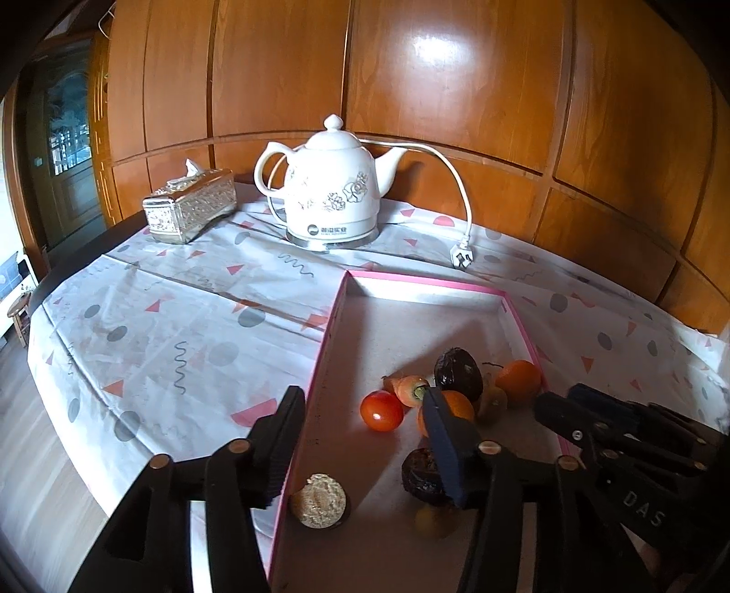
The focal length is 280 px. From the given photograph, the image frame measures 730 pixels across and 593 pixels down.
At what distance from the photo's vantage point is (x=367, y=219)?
15.77 inches

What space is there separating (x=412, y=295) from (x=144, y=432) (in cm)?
29.7

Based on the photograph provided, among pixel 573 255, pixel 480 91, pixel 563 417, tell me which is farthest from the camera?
pixel 573 255

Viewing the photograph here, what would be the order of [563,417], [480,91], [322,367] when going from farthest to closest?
[480,91] → [322,367] → [563,417]

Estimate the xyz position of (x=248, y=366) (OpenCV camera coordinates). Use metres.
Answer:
(-0.100, 0.044, 0.230)

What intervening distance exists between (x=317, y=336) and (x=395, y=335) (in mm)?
74

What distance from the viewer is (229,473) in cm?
6.1

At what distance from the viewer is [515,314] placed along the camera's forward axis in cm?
26.7

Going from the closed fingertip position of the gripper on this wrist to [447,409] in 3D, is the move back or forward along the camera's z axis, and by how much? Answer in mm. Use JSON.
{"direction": "back", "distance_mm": 36}

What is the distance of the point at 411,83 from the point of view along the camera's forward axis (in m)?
0.351

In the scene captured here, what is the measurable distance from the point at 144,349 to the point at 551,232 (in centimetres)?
64.4

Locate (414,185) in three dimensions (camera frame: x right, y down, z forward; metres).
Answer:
(0.096, -0.242, 0.469)

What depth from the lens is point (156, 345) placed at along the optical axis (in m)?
0.236

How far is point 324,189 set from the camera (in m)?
0.348

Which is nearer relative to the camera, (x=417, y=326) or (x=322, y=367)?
(x=322, y=367)

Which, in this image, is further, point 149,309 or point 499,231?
point 499,231

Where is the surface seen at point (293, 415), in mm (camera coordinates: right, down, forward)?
(-25, 36, 95)

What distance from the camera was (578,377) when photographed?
24.3 centimetres

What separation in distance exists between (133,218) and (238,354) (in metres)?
0.663

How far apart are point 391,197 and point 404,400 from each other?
42.8cm

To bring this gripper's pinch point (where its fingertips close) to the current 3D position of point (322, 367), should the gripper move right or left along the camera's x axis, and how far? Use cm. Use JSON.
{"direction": "left", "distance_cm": 3.1}

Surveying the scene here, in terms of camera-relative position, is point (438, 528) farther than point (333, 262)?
No

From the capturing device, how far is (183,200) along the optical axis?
0.379 m

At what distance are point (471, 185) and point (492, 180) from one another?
4.0 cm

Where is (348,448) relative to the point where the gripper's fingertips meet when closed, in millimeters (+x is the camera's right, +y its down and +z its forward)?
(-9, 56, 47)

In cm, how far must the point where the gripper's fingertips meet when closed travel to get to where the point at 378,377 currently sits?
9.9

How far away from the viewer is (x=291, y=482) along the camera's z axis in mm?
145
